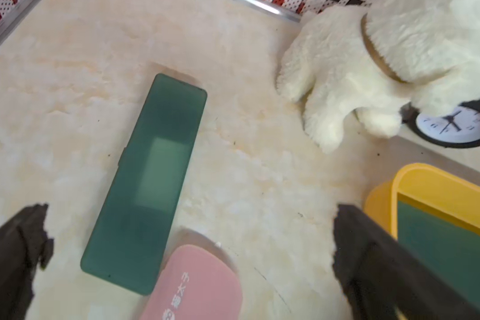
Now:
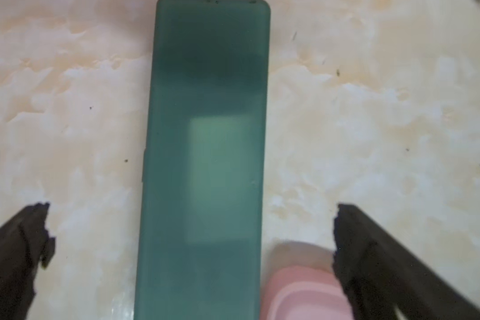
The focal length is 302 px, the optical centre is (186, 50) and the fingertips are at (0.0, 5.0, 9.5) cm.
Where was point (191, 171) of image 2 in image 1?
[147, 164]
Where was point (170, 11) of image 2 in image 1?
[159, 81]
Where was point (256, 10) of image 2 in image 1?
[201, 93]
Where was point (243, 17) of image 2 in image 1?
[194, 95]
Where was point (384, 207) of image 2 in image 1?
[245, 223]
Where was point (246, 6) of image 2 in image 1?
[197, 90]
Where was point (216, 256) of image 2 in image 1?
[146, 219]
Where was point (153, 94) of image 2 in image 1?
[140, 117]
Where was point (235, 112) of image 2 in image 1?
[178, 141]
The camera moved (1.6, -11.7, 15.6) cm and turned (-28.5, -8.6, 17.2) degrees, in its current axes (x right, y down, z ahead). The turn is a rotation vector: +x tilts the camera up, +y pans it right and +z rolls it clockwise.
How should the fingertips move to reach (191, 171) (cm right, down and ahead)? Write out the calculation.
In image 1: (147, 164)
Lens distortion: small
Without the rotation = (147, 164) rotated by (28.5, 8.6, -17.2) degrees = (205, 10)
Shift in y = 10 - 171 = -161 px
Pixels from centre = 10 - 50 = -40 px
Depth = (focal length * move down - pixels from centre * move ahead) / shift = (302 * (-11.7) - (-40) * 15.6) / (-161) = (-3533.4 - (-624)) / (-161) = -2909.4 / (-161) = 18.1 cm
Right of the camera: about 0.3 cm
Down from the camera: about 6.8 cm
Offset = (right, down, depth) - fingertips = (0.3, 6.8, 18.1) - (0.0, 5.0, 9.5) = (0.3, 1.8, 8.6) cm
Between the fingers? no
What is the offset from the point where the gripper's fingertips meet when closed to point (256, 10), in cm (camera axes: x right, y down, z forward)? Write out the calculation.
In image 1: (201, 93)
Lens distortion: small, but non-square pixels can throw off triangulation
Estimated depth: about 17.2 cm
Right of the camera: about 4.0 cm
Down from the camera: about -2.1 cm
Offset = (right, down, depth) - fingertips = (4.0, -2.1, 17.2) - (0.0, 5.0, 9.5) = (4.0, -7.1, 7.7) cm
Between the fingers? no
